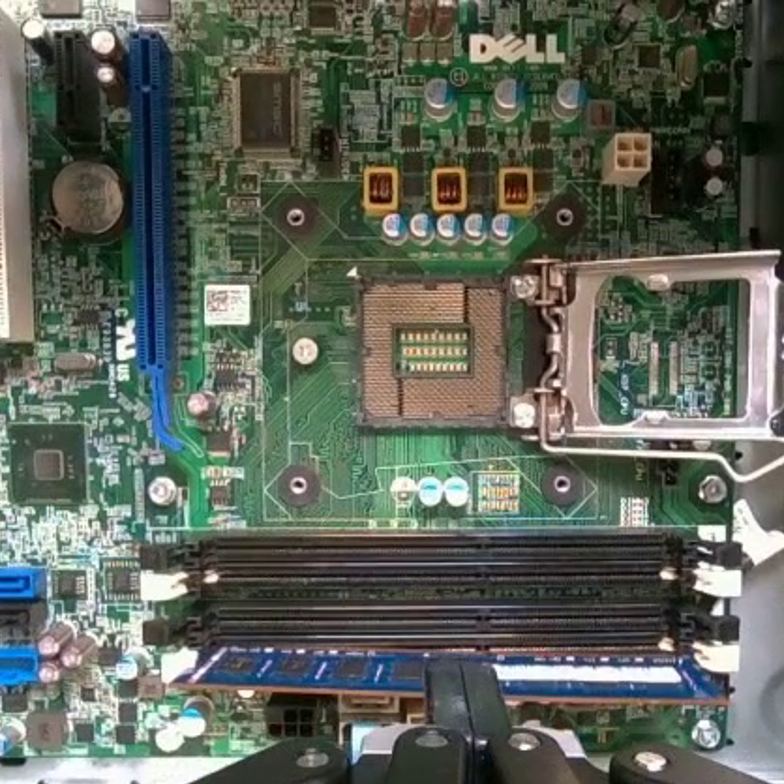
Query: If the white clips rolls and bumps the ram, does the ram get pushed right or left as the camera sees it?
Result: Left.
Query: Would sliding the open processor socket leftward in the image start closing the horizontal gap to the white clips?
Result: No.
